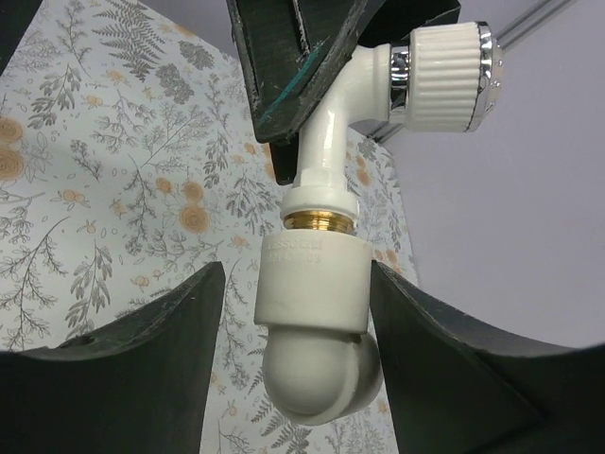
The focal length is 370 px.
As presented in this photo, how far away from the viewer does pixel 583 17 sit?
616 mm

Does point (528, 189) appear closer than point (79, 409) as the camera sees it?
No

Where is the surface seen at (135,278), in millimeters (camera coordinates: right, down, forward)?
(-176, 54, 393)

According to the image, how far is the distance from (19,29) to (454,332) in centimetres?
56.2

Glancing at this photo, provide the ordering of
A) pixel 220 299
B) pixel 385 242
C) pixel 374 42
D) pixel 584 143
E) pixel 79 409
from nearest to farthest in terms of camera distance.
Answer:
pixel 79 409, pixel 220 299, pixel 374 42, pixel 584 143, pixel 385 242

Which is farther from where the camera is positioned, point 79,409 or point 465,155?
point 465,155

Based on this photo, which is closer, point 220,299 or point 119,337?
point 119,337

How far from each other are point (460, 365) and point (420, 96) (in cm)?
9.3

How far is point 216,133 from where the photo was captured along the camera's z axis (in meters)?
0.56

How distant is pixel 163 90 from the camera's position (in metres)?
0.53

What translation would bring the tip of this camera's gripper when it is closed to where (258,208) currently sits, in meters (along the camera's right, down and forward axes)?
(-0.060, -0.047, 0.398)

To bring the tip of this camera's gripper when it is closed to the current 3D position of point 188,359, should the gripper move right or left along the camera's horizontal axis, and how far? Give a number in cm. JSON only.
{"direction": "left", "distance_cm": 2.9}

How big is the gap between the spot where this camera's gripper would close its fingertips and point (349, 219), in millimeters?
38

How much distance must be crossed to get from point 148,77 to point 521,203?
0.62 meters

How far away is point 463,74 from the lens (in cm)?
12.2

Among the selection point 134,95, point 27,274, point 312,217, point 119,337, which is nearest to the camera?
point 119,337

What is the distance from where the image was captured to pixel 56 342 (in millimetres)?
327

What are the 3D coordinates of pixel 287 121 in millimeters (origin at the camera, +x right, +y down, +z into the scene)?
(-4, -36, 125)

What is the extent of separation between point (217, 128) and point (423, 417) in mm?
538

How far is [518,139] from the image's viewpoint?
65.2 cm

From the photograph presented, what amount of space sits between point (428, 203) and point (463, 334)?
2.417 feet

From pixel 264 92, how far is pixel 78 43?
1.552 ft

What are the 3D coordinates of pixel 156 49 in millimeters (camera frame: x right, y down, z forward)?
(-216, -267, 549)

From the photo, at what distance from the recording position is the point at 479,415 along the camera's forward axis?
6.4cm

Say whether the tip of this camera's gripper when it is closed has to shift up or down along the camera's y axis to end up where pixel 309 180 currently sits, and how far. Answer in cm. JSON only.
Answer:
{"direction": "up", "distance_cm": 3.3}

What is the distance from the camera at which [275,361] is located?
10.9 cm

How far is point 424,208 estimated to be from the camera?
77.8cm
